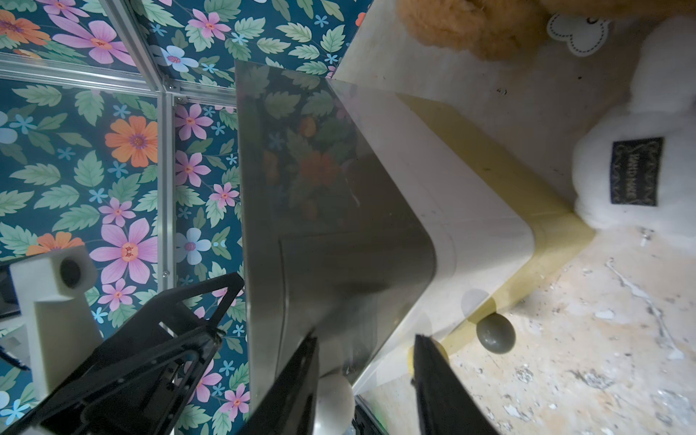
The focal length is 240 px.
distance camera to the spot at (103,214) ... 57.1 centimeters
the spot at (554,413) camera range ... 19.6 centimeters
farther from viewpoint the spot at (224,63) vs the spot at (333,414) ... the spot at (224,63)
d_depth(the spot at (265,50), the spot at (640,112)) ... 43.0 centimeters
